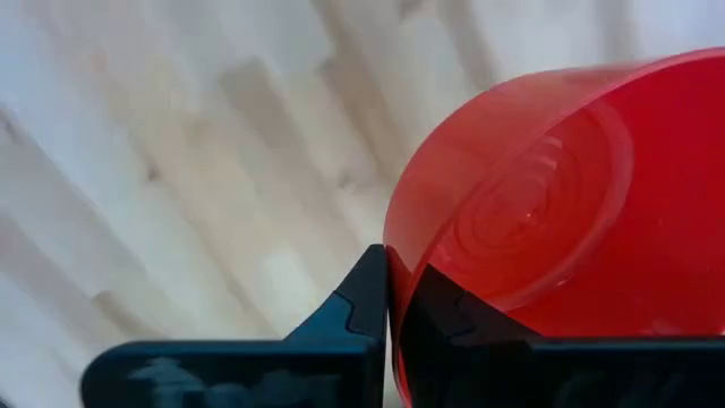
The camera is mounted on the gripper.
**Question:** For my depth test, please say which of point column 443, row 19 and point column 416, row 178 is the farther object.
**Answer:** Point column 443, row 19.

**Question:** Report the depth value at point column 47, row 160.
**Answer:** 0.215 metres.

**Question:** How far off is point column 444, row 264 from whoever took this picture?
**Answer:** 0.132 metres.

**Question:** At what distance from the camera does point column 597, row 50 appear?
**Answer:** 0.249 metres.

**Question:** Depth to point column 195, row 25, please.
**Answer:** 0.207 metres.

